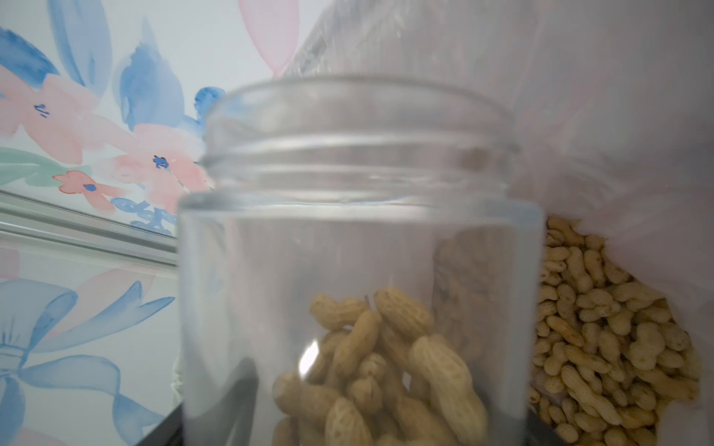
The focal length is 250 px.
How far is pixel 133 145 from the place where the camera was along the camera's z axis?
0.244m

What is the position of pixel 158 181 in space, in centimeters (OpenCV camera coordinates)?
(-21.9, -4.8, 28.2)

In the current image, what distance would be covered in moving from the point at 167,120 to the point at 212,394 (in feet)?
0.830

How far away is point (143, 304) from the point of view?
321mm

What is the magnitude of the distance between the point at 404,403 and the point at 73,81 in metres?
0.308

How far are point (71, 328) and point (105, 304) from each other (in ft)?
0.110

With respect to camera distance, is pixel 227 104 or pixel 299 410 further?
pixel 227 104

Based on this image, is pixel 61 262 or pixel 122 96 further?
pixel 61 262

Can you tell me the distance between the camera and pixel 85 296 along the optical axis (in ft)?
0.944

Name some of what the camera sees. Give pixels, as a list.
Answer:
- wide clear lidless jar [360,232]

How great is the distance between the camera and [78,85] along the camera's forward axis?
0.199 m

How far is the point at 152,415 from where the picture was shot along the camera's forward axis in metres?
0.280

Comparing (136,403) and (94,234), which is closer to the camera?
(136,403)

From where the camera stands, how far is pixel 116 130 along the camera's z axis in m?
0.231

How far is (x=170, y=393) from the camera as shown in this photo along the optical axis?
0.982ft

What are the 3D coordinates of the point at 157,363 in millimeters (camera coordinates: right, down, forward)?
(-237, 156, 304)

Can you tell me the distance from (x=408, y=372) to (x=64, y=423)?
1.176ft

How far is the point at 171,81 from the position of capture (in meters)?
0.206
